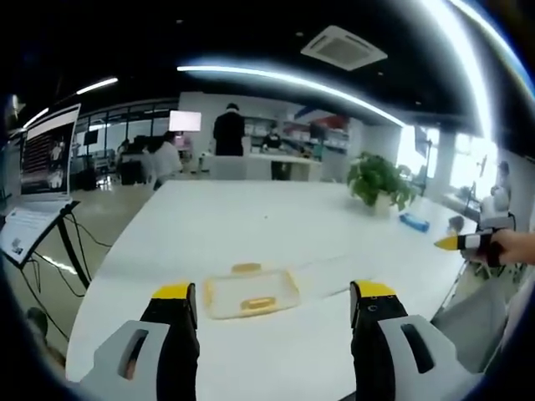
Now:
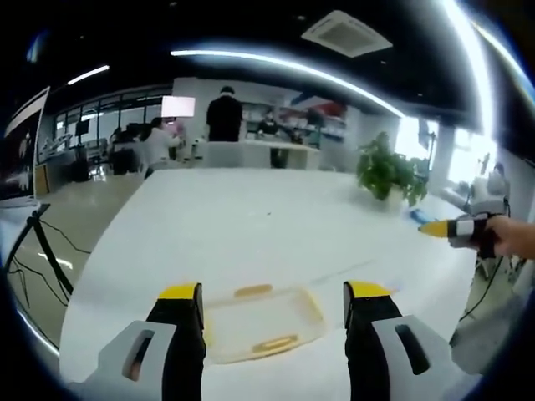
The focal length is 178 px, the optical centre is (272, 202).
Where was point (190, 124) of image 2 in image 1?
[196, 138]
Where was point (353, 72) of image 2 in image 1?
[352, 84]
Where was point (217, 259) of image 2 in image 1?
[220, 248]
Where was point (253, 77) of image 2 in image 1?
[257, 92]
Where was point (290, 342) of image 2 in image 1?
[270, 304]
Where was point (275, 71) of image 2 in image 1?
[278, 86]
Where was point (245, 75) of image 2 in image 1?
[249, 90]
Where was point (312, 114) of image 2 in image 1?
[314, 128]
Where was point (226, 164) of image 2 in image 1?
[231, 176]
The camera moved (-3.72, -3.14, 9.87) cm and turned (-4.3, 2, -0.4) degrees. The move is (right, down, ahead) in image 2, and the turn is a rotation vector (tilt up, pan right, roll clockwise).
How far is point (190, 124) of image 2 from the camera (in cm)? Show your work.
Same point in image 1: (196, 138)
Lens distortion: too large to triangulate
Depth by eye ≈ 315.4 cm
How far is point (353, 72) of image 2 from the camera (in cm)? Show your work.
Same point in image 1: (352, 84)
Lens distortion: too large to triangulate
Depth by eye ≈ 250.9 cm
